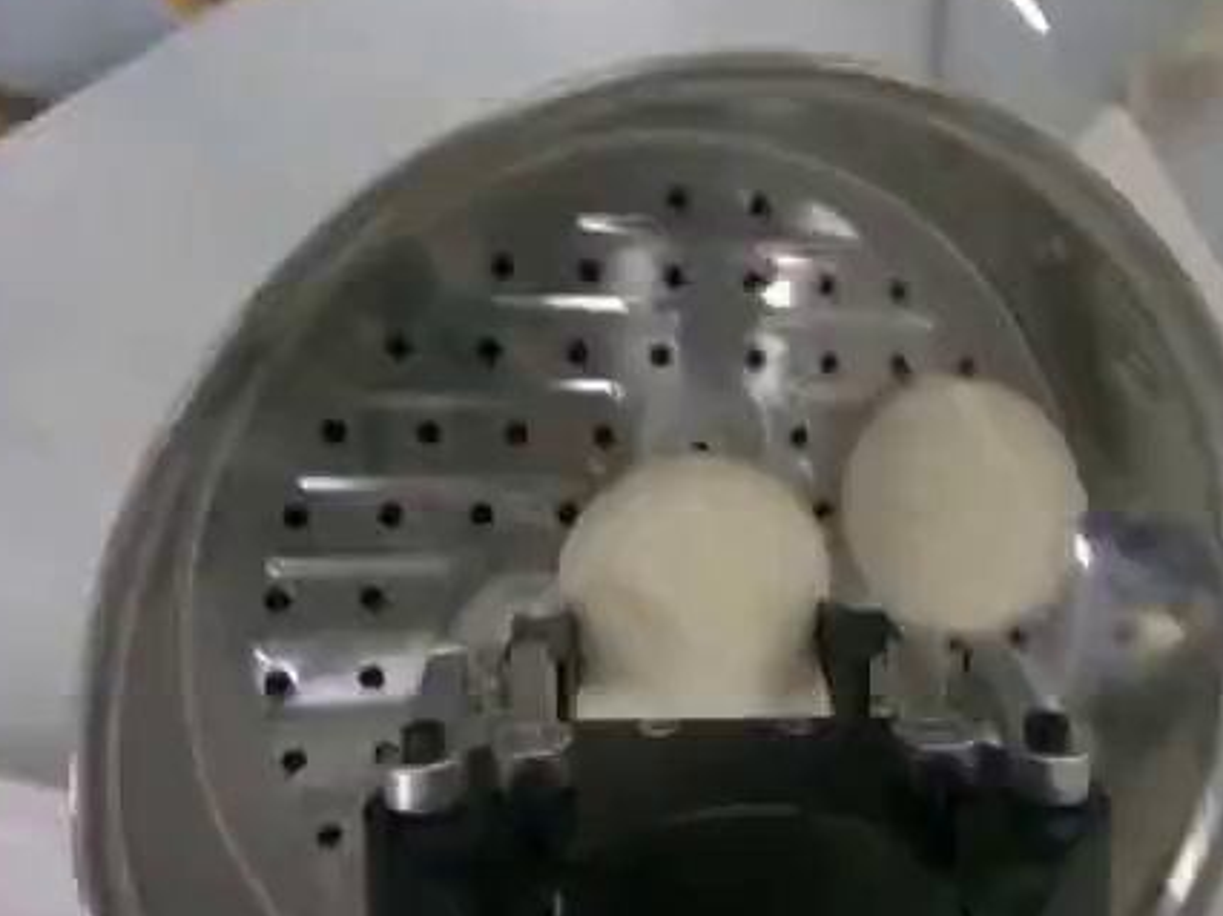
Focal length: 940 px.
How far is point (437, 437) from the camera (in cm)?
25.8
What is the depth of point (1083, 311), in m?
0.269
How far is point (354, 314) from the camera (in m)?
0.246
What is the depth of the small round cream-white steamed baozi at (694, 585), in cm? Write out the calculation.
Physical size ≈ 5.3 cm
Edges: (561, 585), (828, 585)
Size in pixels = 828 - 561 = 267 px
Distance from the camera = focal length * physical size / size in pixels = 940 * 5.3 / 267 = 18.7 cm
